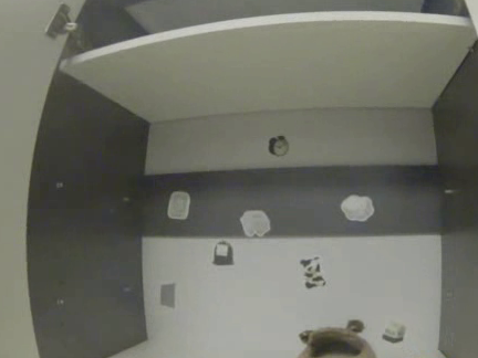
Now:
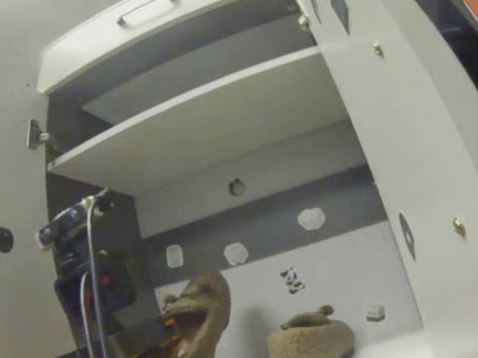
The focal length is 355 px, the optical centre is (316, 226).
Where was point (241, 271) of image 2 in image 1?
[255, 245]
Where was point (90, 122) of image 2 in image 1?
[128, 25]
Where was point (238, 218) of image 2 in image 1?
[269, 182]
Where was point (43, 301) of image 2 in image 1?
[4, 232]
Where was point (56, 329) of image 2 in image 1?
[10, 281]
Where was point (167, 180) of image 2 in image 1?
[198, 116]
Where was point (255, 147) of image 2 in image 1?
[318, 106]
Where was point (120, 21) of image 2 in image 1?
out of view
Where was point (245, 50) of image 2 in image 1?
out of view
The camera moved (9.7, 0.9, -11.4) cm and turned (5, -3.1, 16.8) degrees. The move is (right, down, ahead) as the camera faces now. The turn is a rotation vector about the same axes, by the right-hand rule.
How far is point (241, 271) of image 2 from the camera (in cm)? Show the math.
In image 1: (255, 245)
Lens distortion: too large to triangulate
Depth by eye: about 66.2 cm
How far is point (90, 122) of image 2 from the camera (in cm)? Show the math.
In image 1: (128, 25)
Lens distortion: too large to triangulate
Depth by eye: about 60.0 cm
